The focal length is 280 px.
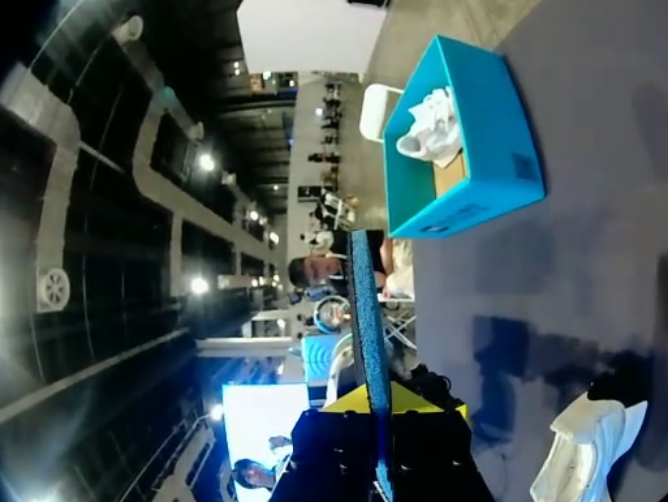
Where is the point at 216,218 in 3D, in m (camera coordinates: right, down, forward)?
(-3.355, -0.979, 7.293)

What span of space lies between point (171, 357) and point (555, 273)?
656.9 cm

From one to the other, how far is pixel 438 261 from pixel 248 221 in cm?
745.9

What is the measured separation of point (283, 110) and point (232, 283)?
195.87 inches

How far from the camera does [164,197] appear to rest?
5.296m

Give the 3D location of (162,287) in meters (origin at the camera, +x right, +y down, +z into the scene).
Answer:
(-3.833, 0.657, 5.156)

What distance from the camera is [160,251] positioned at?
5.195 m

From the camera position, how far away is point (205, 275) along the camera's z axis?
22.252 feet

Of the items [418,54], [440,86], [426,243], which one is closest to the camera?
[440,86]

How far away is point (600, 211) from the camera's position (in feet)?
0.679

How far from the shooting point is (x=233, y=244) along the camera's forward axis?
7397 mm

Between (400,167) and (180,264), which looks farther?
(180,264)

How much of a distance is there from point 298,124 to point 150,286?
216.34 inches

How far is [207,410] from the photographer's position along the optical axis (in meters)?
5.447

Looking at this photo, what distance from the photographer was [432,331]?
716mm

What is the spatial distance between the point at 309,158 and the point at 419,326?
716.9cm

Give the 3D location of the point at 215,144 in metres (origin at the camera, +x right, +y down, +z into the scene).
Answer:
(-3.597, -3.190, 7.189)

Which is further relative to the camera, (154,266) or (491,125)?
(154,266)

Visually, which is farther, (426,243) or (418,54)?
(418,54)

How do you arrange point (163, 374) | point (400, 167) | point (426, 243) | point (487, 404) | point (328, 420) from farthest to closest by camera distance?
1. point (163, 374)
2. point (426, 243)
3. point (400, 167)
4. point (487, 404)
5. point (328, 420)

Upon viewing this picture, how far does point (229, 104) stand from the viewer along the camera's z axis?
6751 mm

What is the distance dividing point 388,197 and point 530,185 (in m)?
0.387

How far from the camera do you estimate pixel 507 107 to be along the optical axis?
321 mm
